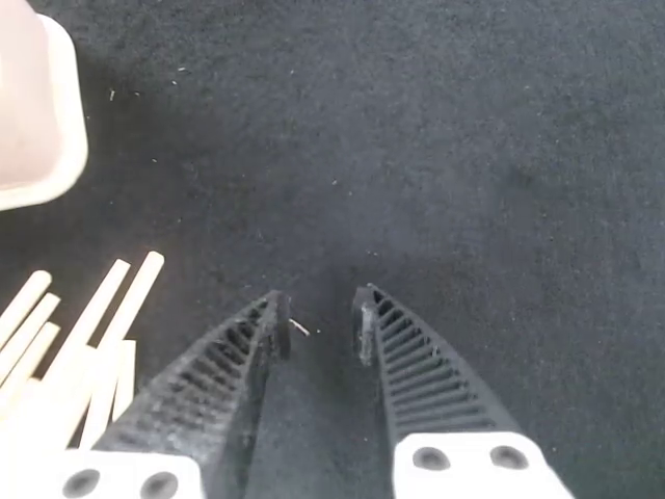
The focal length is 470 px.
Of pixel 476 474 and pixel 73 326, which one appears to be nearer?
pixel 476 474

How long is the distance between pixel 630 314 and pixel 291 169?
125 millimetres

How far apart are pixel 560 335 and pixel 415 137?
84 millimetres

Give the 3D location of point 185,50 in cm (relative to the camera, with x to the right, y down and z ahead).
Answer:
(-5.8, -7.4, 17.5)

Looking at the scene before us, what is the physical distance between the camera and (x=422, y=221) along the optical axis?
0.535 ft

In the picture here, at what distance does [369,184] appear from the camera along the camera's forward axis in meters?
0.166

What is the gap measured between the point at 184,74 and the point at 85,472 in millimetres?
146

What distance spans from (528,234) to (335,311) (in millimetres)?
72

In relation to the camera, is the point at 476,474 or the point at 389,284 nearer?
the point at 476,474

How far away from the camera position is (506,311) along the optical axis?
0.514 ft

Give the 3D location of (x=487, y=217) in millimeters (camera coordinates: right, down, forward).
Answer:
(51, -11, 164)

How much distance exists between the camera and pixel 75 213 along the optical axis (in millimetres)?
161

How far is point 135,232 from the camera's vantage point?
16.0 cm

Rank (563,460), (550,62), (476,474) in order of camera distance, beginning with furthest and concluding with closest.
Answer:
(550,62), (563,460), (476,474)

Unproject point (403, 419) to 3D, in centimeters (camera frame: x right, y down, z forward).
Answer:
(1.2, 3.3, 9.1)

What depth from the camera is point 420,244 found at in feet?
0.529

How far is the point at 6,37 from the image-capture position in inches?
5.32

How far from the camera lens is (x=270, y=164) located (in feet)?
0.546

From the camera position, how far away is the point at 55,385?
0.477 ft

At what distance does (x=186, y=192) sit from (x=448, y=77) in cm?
10.4

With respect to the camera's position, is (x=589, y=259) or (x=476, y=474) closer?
(x=476, y=474)

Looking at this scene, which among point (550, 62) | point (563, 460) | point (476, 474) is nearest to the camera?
point (476, 474)

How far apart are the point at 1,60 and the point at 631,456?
22.1 cm
